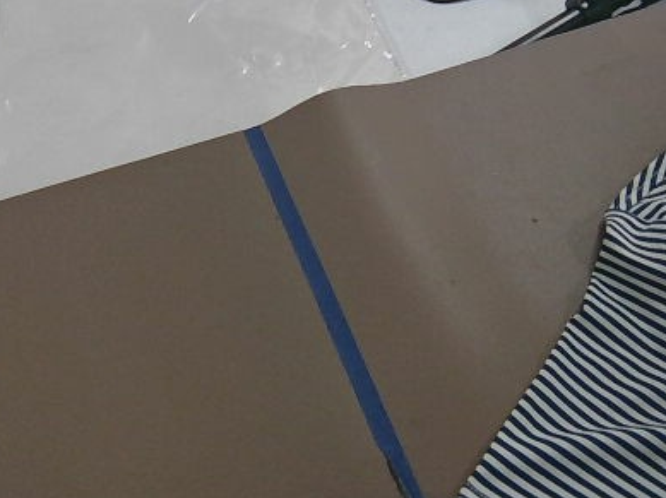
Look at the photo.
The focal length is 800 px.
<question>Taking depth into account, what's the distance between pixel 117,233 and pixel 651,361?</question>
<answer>About 10.9 inches apart.</answer>
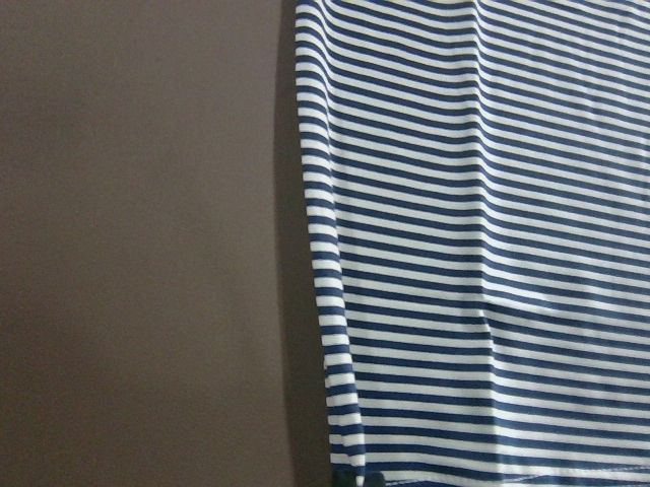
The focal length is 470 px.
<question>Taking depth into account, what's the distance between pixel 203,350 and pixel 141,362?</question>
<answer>About 0.8 inches apart.</answer>
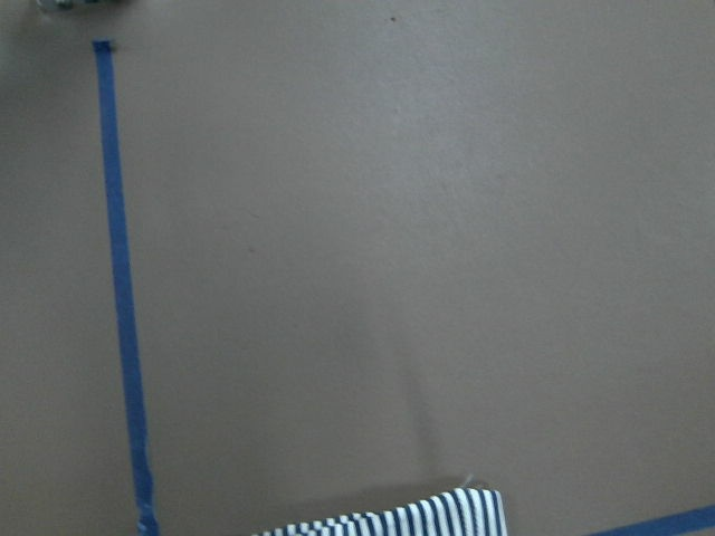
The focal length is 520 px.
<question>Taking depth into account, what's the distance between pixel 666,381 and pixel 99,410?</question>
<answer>About 12.0 inches apart.</answer>
